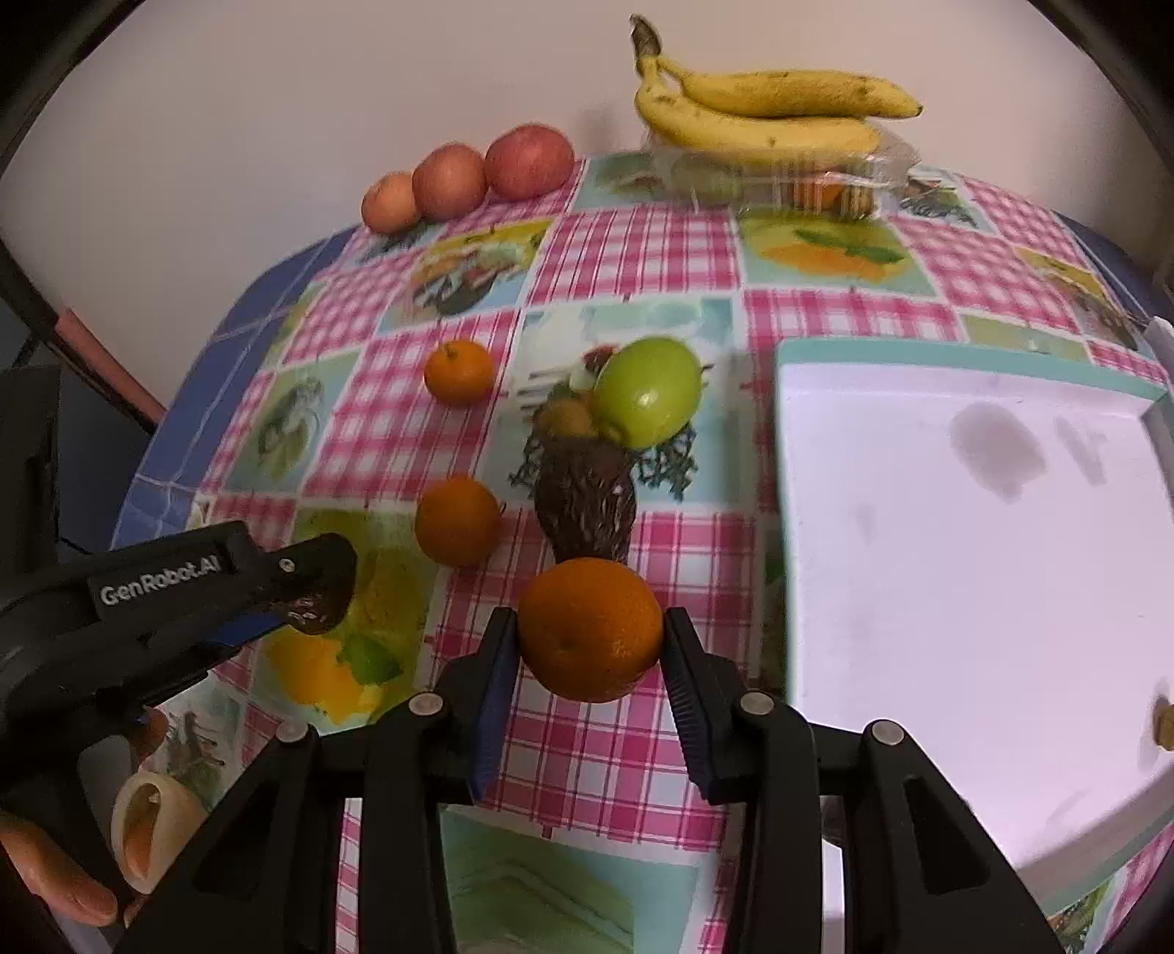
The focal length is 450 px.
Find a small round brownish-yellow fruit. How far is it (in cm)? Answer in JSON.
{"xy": [458, 514], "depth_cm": 16.1}
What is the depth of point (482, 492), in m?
0.168
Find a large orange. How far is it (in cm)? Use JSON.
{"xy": [588, 617], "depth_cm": 10.1}
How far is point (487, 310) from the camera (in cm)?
25.1
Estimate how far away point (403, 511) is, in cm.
20.3
